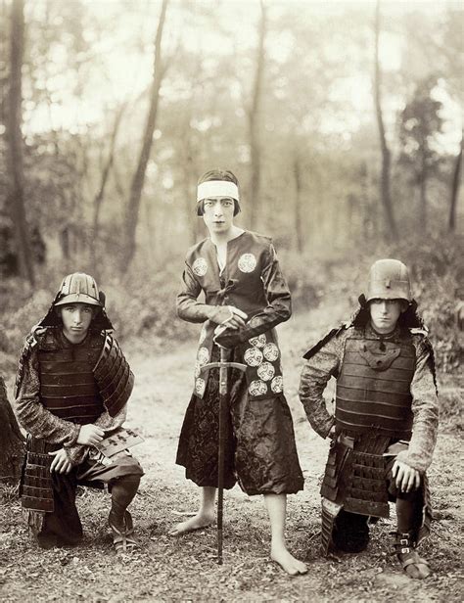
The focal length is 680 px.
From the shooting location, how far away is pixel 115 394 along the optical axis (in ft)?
13.6

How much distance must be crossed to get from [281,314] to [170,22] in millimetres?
19787

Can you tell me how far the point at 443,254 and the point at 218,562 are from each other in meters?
10.6

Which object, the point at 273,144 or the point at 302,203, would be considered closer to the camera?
the point at 273,144

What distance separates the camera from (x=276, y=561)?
383 cm

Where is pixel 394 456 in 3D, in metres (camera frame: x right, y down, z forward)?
(0.90, 0.86, 3.75)

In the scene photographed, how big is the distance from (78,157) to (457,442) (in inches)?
1091

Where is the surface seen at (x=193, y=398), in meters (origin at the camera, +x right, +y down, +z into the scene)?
(-0.24, 0.61, 4.22)

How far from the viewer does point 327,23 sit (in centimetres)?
2441

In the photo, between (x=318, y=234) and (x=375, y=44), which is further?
(x=318, y=234)

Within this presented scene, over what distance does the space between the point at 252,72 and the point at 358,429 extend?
80.2 feet

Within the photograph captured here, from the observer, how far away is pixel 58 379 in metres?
4.09

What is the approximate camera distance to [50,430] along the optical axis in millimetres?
3977

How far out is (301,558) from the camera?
3924 millimetres

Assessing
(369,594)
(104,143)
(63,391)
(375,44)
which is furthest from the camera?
(104,143)

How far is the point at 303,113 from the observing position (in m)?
31.2

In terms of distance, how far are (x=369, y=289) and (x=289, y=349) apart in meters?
6.54

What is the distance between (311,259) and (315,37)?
8329 mm

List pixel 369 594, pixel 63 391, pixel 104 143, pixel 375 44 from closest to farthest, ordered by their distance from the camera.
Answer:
pixel 369 594, pixel 63 391, pixel 375 44, pixel 104 143

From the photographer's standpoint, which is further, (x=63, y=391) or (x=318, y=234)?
(x=318, y=234)

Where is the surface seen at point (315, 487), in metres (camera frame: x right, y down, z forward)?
(0.66, 1.46, 5.31)

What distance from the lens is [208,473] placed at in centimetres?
417

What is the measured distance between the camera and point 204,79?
86.2ft
